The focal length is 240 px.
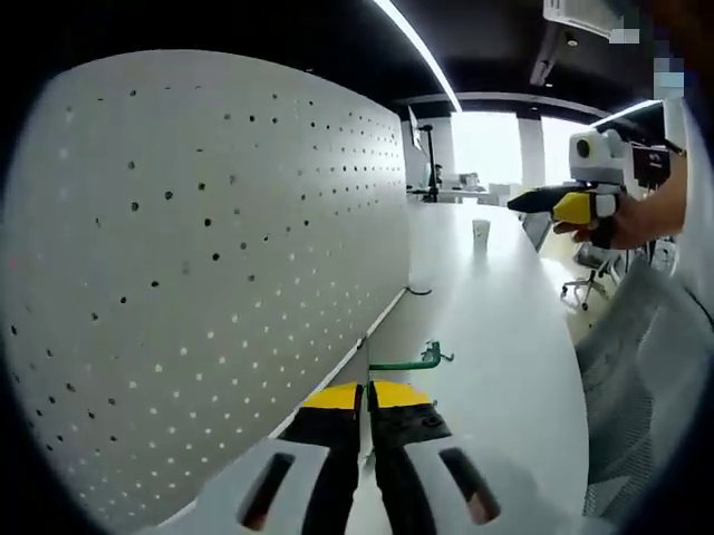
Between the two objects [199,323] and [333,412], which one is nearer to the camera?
[333,412]

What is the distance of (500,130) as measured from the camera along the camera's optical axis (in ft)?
13.064

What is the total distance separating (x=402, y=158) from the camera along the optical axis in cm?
42.2

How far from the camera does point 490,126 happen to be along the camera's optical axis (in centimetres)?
404.5

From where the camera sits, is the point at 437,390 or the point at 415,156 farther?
the point at 415,156

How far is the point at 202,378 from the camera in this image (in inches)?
5.48

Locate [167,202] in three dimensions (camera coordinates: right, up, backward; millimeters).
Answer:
(-122, 44, -108)

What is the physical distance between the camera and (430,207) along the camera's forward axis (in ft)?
5.289

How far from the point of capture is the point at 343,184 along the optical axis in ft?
0.882

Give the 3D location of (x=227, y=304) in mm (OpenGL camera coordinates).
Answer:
(-103, -25, -160)

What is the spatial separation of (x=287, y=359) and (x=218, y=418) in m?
0.097

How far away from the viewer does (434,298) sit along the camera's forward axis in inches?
18.46

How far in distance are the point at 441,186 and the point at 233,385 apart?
4.189m

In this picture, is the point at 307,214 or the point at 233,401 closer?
the point at 233,401

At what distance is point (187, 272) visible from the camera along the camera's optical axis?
0.421 ft

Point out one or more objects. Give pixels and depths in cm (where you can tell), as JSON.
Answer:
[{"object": "green wire hook", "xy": [417, 365]}, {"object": "white pegboard", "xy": [200, 256], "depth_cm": 13.6}, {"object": "white cup", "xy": [479, 232], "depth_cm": 74.8}, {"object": "mesh chair", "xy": [642, 368]}, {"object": "black hook", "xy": [418, 291], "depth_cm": 50.1}]

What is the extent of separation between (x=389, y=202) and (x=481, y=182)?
17.877 ft

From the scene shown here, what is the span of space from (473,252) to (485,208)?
42.55 inches
